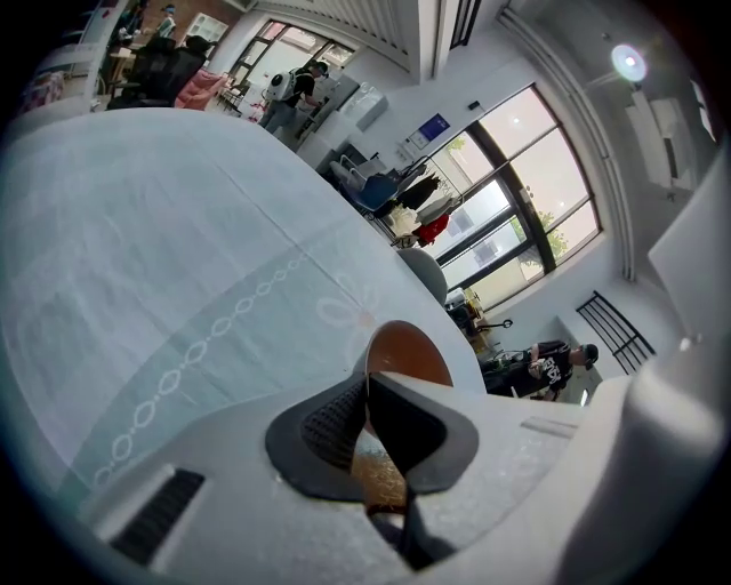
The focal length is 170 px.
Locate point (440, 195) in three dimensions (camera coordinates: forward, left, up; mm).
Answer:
(2677, -1316, 1612)

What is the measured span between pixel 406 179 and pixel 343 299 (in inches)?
115.14

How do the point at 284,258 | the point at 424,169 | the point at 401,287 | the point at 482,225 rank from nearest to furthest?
the point at 284,258 → the point at 401,287 → the point at 424,169 → the point at 482,225

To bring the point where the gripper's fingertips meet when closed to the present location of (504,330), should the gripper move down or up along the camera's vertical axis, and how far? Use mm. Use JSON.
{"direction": "down", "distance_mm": 961}

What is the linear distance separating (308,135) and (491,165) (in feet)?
10.468

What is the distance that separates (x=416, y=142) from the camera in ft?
7.449

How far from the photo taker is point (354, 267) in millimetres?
298

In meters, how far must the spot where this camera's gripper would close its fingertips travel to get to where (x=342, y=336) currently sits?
0.093

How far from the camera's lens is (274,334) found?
0.141 metres

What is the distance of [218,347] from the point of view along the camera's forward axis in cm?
10.1

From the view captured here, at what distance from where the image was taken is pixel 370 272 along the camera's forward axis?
330 millimetres

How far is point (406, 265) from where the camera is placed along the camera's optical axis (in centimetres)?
52.2

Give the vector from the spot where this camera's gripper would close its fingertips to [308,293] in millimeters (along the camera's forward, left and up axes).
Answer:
(86, 74, 47)

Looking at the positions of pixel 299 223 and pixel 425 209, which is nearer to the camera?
pixel 299 223

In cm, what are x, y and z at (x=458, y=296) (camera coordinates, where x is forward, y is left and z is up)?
(329.1, -192.0, -18.2)

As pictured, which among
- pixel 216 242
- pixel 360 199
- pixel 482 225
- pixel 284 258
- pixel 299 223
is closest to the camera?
pixel 216 242

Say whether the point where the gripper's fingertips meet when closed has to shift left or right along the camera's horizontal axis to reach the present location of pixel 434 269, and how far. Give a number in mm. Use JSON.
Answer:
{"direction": "right", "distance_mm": 238}

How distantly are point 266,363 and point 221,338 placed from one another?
0.041m

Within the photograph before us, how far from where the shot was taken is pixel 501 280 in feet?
10.589

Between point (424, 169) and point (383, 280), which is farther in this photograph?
point (424, 169)

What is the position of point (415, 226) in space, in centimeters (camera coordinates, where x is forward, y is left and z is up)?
(324.8, -99.2, 121.2)

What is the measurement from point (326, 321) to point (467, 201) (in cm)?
362.3

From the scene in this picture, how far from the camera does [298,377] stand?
0.441 ft

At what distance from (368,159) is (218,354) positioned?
120.83 inches

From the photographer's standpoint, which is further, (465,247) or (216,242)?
(465,247)

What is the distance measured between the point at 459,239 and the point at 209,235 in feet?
12.223

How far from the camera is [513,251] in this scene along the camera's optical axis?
9.492 feet
